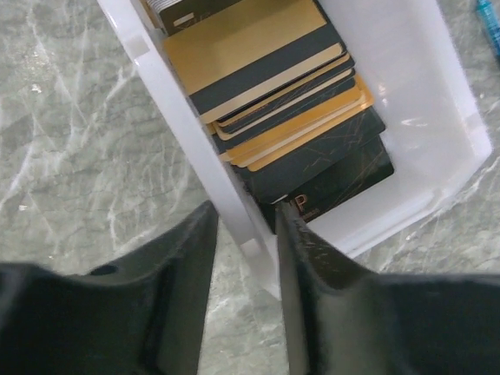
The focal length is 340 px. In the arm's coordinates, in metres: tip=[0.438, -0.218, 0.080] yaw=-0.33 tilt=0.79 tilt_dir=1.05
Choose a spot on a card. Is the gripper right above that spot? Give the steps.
Card: pixel (273, 36)
Spot straight below the gripper: (250, 195)
Error right in the image ~ 0.013 m
Error up in the image ~ 0.087 m
Image right, in the arm's axes = (cos(yaw), sin(yaw)) = (cos(-0.33), sin(-0.33)) = (0.946, -0.324)
Image up, in the arm's axes = (-sin(yaw), cos(yaw)) = (0.324, 0.946)
Move = error right * image right + error up * image up = 0.013 * (0.946, -0.324) + 0.087 * (0.324, 0.946) = (0.040, 0.078) m
Goal = tip + move = (0.438, -0.218) + (0.040, 0.078) = (0.478, -0.140) m
Distance to move = sqrt(0.040**2 + 0.078**2) = 0.088 m
Lined up (within 0.02 m)? 0.088 >= 0.02, so no
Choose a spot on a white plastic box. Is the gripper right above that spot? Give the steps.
White plastic box: pixel (379, 2)
Spot straight below the gripper: (250, 195)
Error right in the image ~ 0.059 m
Error up in the image ~ 0.096 m
Image right, in the arm's axes = (cos(yaw), sin(yaw)) = (cos(-0.33), sin(-0.33)) = (0.946, -0.324)
Image up, in the arm's axes = (-sin(yaw), cos(yaw)) = (0.324, 0.946)
Move = error right * image right + error up * image up = 0.059 * (0.946, -0.324) + 0.096 * (0.324, 0.946) = (0.087, 0.072) m
Goal = tip + move = (0.438, -0.218) + (0.087, 0.072) = (0.525, -0.146) m
Distance to move = sqrt(0.087**2 + 0.072**2) = 0.113 m
Lined up (within 0.02 m)? 0.113 >= 0.02, so no
